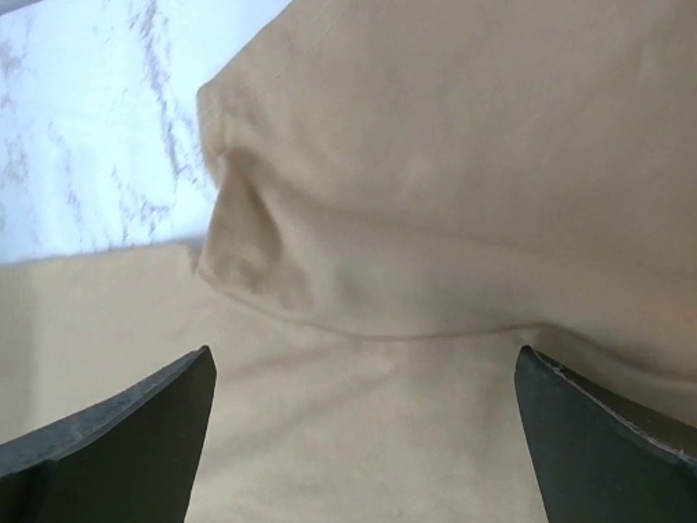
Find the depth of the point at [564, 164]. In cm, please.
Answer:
14.8
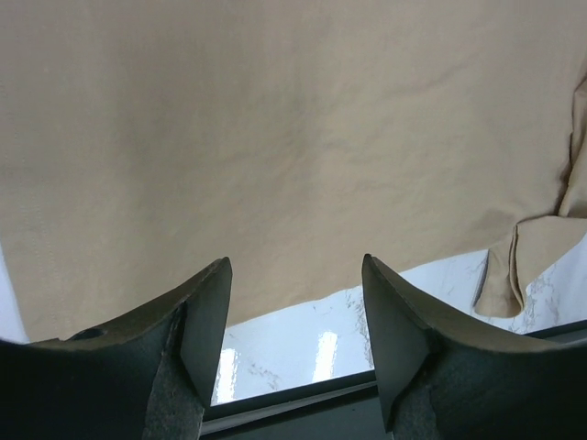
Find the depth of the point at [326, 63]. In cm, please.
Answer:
24.1
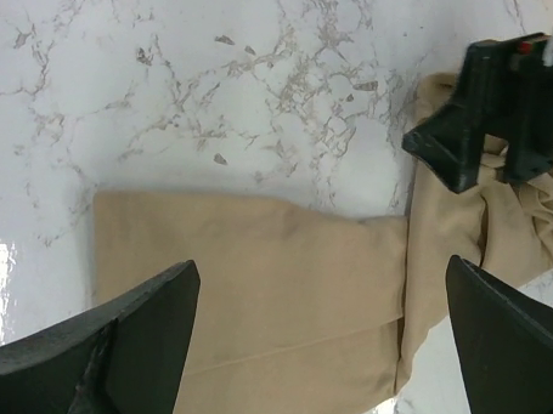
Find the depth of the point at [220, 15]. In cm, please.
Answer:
36.4
